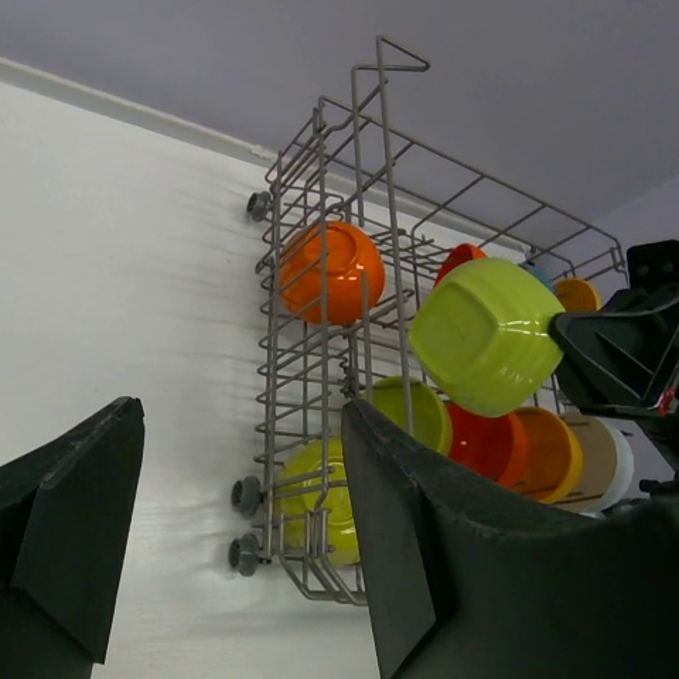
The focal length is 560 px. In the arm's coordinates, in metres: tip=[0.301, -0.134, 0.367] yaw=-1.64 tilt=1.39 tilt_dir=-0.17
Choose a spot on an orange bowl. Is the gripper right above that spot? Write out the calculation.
Orange bowl: pixel (351, 258)
Spot straight below the gripper: (43, 551)
Offset right in the image ≈ 0.218 m
Offset up in the image ≈ 0.266 m
Image right, in the arm's axes = (cos(yaw), sin(yaw)) = (cos(-1.64), sin(-1.64)) = (-0.069, -0.998)
Image up, in the arm's axes = (-sin(yaw), cos(yaw)) = (0.998, -0.069)
Move = offset right × image right + offset up × image up = 0.218 × (-0.069, -0.998) + 0.266 × (0.998, -0.069) = (0.250, -0.236) m
Target = tip + move = (0.301, -0.134) + (0.250, -0.236) = (0.551, -0.370) m
Distance to move = √(0.250² + (-0.236)²) = 0.344 m
Lined up (within 0.02 m)? 0.344 ≥ 0.02, so no
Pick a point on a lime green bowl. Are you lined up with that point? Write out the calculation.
Lime green bowl: pixel (433, 430)
Spot straight below the gripper: (43, 551)
Offset right in the image ≈ 0.308 m
Offset up in the image ≈ 0.111 m
Image right, in the arm's axes = (cos(yaw), sin(yaw)) = (cos(-1.64), sin(-1.64)) = (-0.069, -0.998)
Image up, in the arm's axes = (-sin(yaw), cos(yaw)) = (0.998, -0.069)
Move = offset right × image right + offset up × image up = 0.308 × (-0.069, -0.998) + 0.111 × (0.998, -0.069) = (0.090, -0.315) m
Target = tip + move = (0.301, -0.134) + (0.090, -0.315) = (0.391, -0.449) m
Distance to move = √(0.090² + (-0.315)²) = 0.328 m
Lined up (within 0.02 m)? 0.328 ≥ 0.02, so no
